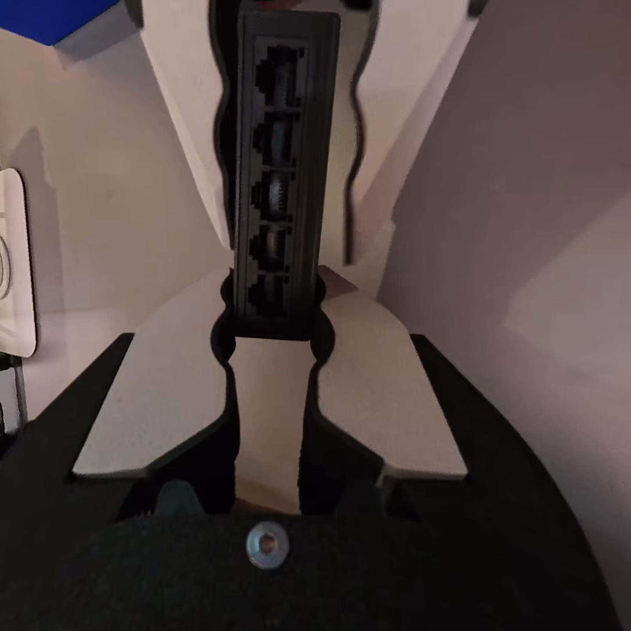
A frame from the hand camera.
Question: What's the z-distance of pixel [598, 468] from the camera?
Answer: around 184 millimeters

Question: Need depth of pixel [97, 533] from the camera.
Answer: around 48 millimeters

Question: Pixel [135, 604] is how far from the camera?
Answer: around 43 millimeters

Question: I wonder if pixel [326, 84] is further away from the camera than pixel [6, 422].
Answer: no

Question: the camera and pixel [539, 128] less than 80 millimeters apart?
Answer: no

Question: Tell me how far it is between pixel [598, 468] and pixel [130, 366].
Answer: around 209 millimeters

